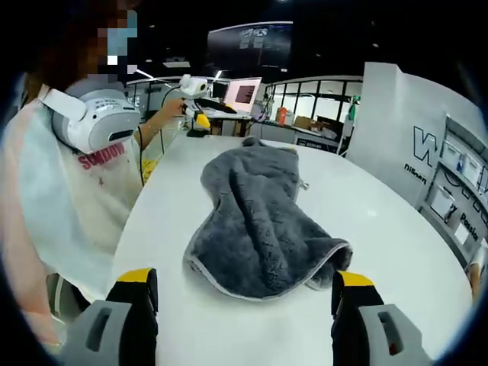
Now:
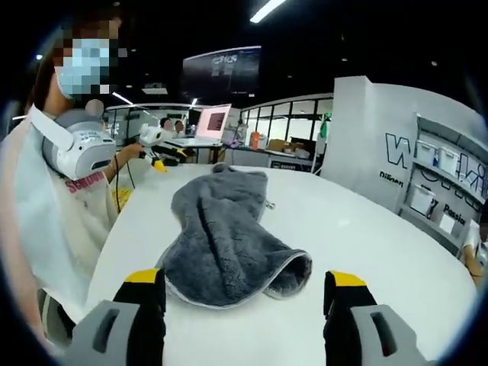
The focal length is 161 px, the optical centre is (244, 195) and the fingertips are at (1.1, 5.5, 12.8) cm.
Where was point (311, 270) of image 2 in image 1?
[350, 262]
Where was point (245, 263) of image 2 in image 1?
[287, 249]
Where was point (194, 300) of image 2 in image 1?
[231, 290]
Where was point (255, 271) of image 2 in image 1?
[296, 259]
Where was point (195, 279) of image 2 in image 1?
[232, 266]
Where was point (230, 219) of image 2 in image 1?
[268, 199]
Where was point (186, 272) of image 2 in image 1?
[221, 257]
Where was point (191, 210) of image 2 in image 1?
[225, 186]
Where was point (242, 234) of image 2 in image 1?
[281, 216]
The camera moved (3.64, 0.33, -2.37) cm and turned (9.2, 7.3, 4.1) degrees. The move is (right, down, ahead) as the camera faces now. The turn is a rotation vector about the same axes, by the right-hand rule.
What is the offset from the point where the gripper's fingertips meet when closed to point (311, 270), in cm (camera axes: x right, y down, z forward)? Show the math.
Match in image 1: (350, 262)
Lens distortion: too large to triangulate
Depth by eye ~ 20.2 cm
Right of the camera ~ 9.8 cm
Down from the camera ~ 11.0 cm
Offset = (right, down, depth) - fingertips = (9.8, 11.0, 20.2) - (1.1, 5.5, 12.8) = (8.7, 5.5, 7.4) cm
Would the fingertips close on that exact spot? no
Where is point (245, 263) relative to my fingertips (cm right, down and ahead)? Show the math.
Match in image 1: (287, 249)
Lens distortion: too large to triangulate
Depth by eye ~ 22.2 cm
Right of the camera ~ 0.2 cm
Down from the camera ~ 10.0 cm
Offset = (right, down, depth) - fingertips = (0.2, 10.0, 22.2) - (1.1, 5.5, 12.8) = (-0.9, 4.5, 9.4) cm
Would the fingertips close on that exact spot? no
